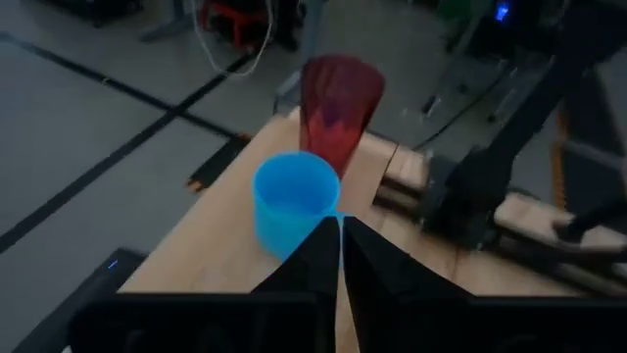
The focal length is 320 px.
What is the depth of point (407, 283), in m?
0.062
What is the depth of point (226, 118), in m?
2.025
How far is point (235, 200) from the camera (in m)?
0.396
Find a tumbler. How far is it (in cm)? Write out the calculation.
Location: (337, 106)
Opposite edges: (301, 95), (366, 127)
Size in the image = sqrt((366 - 301)**2 + (127 - 95)**2) = 72 px
Actual size ~ 7.8 cm
Distance from the camera = focal length * actual size / size in the image = 320 * 7.8 / 72 = 34.7 cm
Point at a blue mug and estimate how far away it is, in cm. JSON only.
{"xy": [292, 200], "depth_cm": 37.3}
